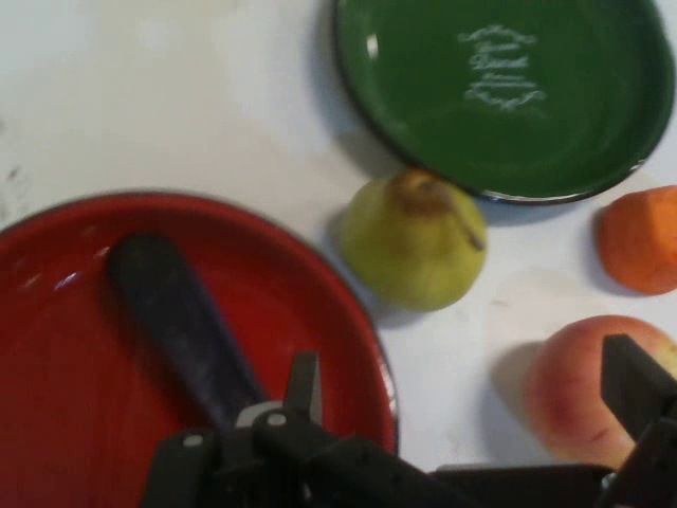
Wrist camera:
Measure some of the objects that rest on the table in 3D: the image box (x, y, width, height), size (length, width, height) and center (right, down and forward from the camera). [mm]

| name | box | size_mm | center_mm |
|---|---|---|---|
| green pear | [338, 169, 149, 142] | [73, 59, 92] | [39, -2, 333] |

